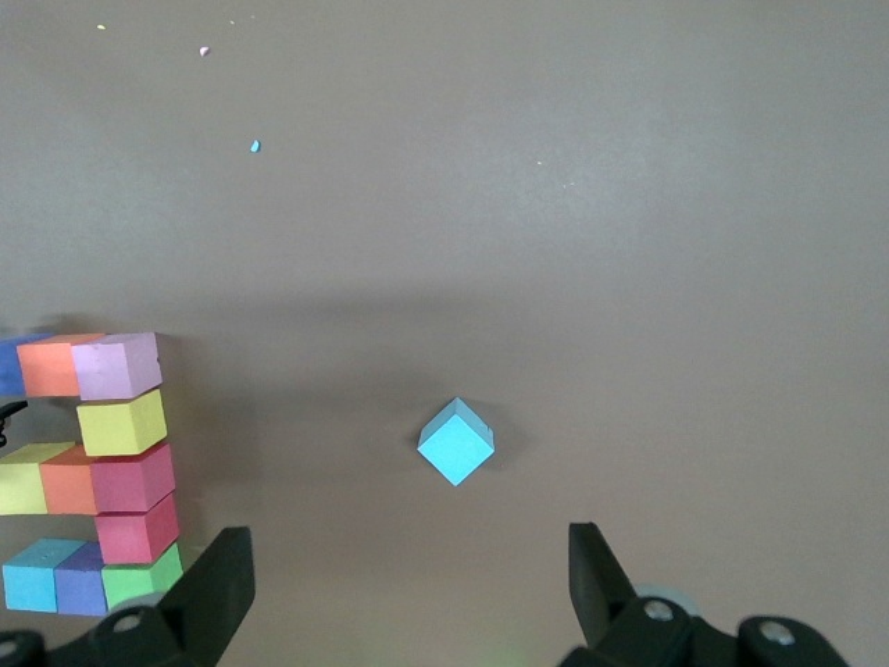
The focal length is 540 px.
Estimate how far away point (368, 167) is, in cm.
57.8
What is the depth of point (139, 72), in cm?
57.4
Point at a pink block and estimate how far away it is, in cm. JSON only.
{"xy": [134, 538], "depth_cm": 61.2}
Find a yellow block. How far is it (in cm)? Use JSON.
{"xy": [22, 496], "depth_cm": 61.3}
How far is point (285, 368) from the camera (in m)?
0.626
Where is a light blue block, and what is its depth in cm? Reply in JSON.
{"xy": [454, 441], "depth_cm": 56.6}
